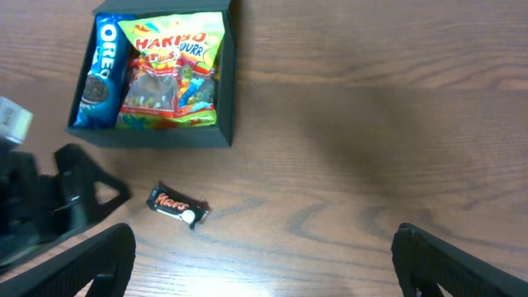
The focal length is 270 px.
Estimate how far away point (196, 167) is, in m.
0.386
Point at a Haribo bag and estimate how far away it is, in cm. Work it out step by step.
Position in the image: (176, 40)
Opposite edges: (169, 127), (171, 15)
Size in the image = √((171 - 169)² + (127 - 15)²) = 112 px
Real size ≈ 15.1 cm
Depth = focal length · real size / size in the image = 270 · 15.1 / 112 = 36.4 cm
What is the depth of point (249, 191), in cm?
37.0
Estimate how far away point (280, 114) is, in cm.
40.1
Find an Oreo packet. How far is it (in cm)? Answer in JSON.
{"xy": [100, 106], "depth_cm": 33.2}
